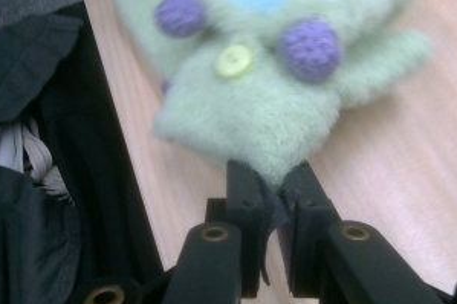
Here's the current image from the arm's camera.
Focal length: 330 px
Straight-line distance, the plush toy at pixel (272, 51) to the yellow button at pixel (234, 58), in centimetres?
roughly 1.1 centimetres
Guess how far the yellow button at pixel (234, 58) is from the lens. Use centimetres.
roughly 9.0 centimetres
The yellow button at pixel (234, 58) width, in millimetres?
roughly 10 millimetres
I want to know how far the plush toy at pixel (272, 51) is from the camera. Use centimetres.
roughly 9.1 centimetres
